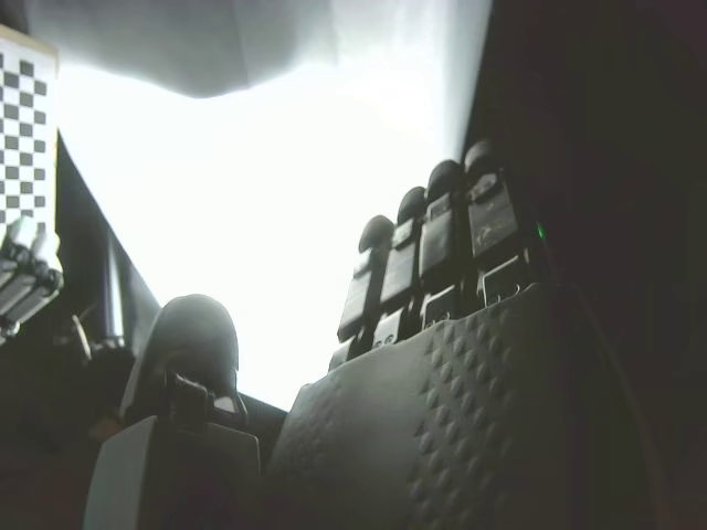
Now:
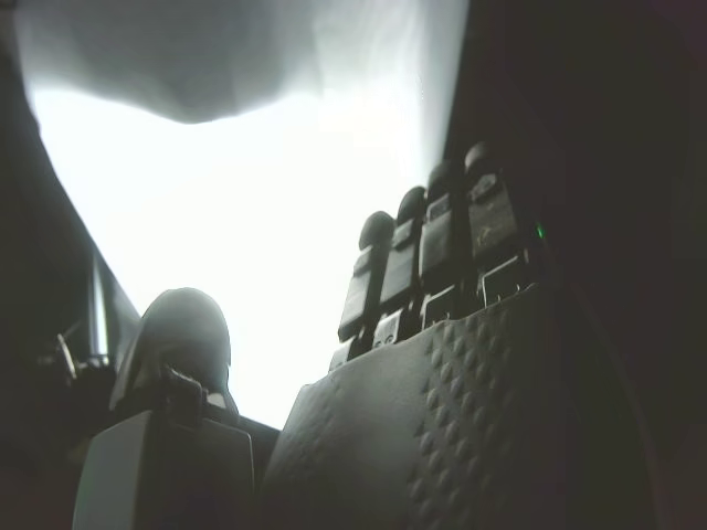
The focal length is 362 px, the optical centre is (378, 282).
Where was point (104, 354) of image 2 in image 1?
[120, 336]
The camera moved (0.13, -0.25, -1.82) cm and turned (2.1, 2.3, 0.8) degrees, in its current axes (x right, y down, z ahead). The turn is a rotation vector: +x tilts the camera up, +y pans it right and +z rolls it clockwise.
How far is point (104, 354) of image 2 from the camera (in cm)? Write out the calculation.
In image 1: (120, 336)
Lens distortion: small
Corrected for the turn = (120, 336) rotated by (-2.1, -2.3, -0.8) degrees = (97, 355)
Disparity in x = 97 - 104 = -7 px, too small to triangulate
Depth by eye: about 68.5 cm
